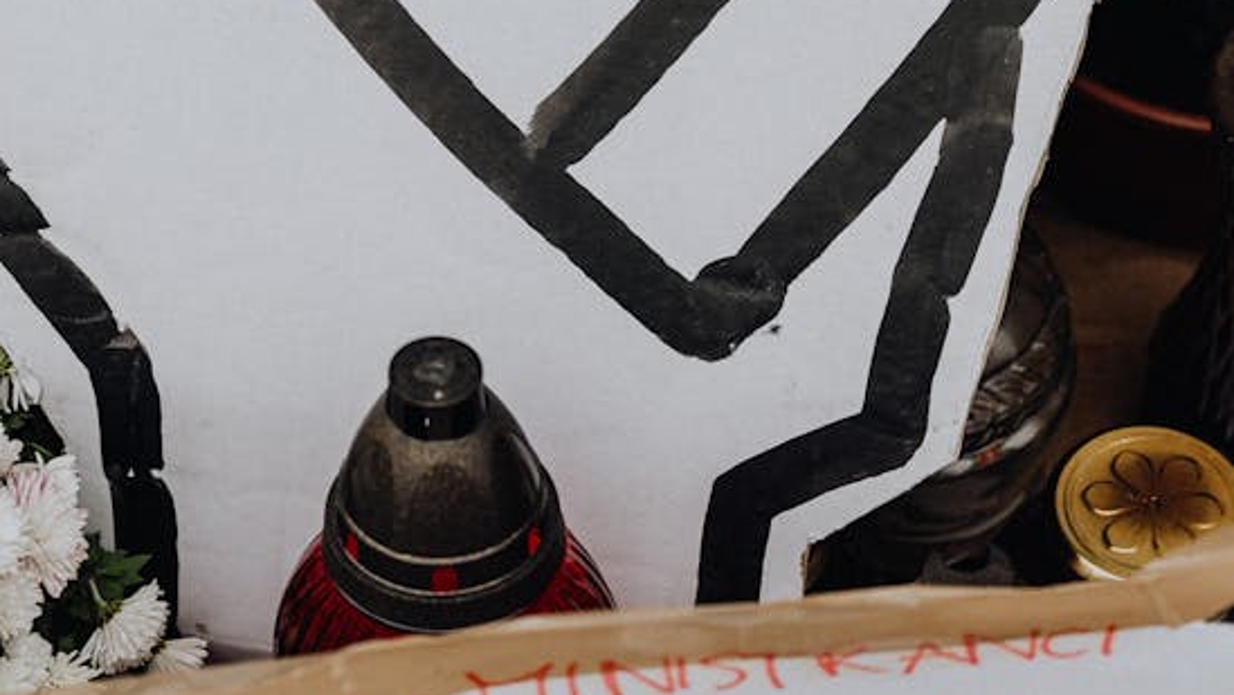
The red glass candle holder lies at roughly 3.9 ft from the camera.
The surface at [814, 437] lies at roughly 4.3 ft from the camera.
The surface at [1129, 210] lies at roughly 5.1 ft from the camera.
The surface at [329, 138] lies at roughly 4.3 ft from the camera.
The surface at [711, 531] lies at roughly 4.3 ft from the camera.
